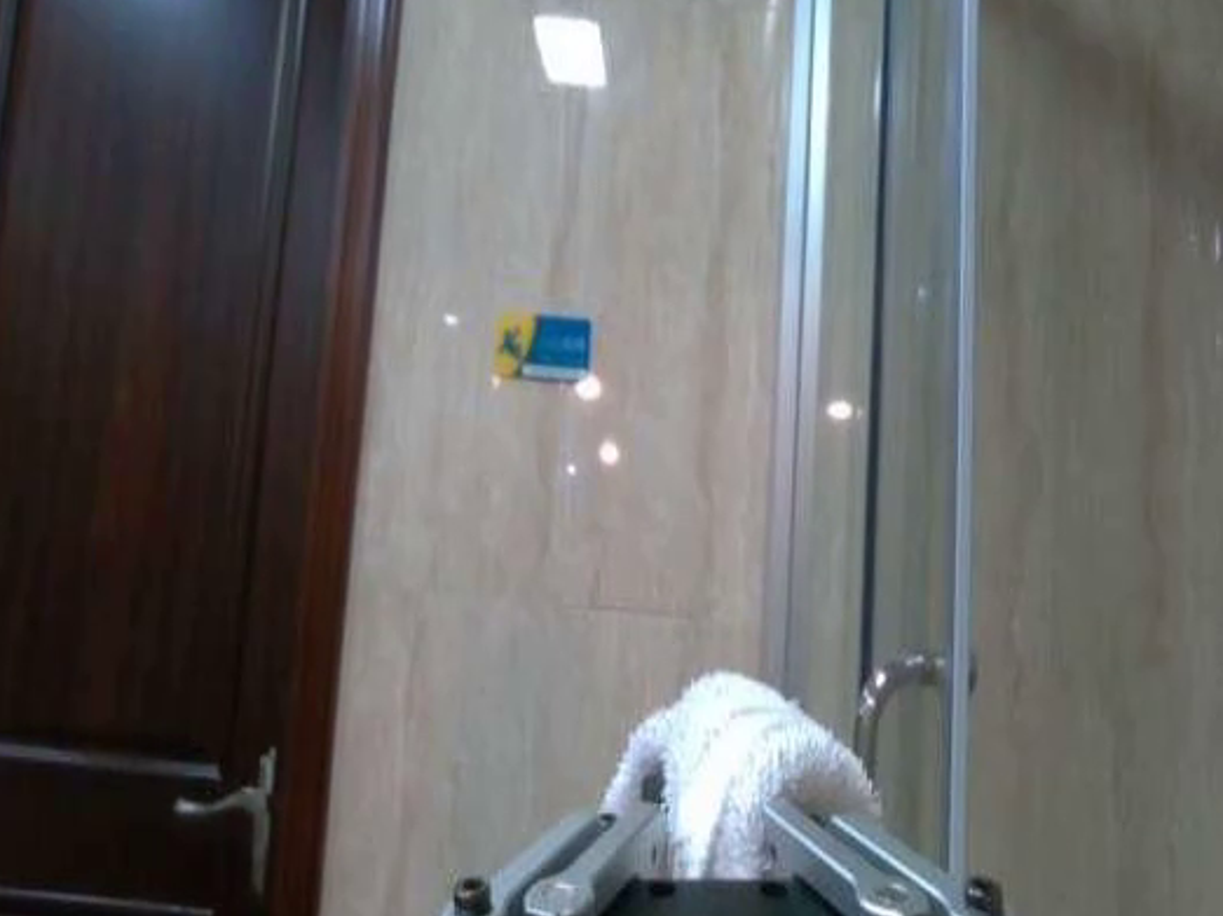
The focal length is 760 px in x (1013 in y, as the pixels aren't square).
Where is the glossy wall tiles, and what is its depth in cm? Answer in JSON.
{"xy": [572, 55], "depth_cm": 97.9}
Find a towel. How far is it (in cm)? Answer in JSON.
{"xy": [725, 764], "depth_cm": 16.3}
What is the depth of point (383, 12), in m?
0.979
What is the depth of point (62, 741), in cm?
101.2
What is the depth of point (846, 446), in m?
0.879
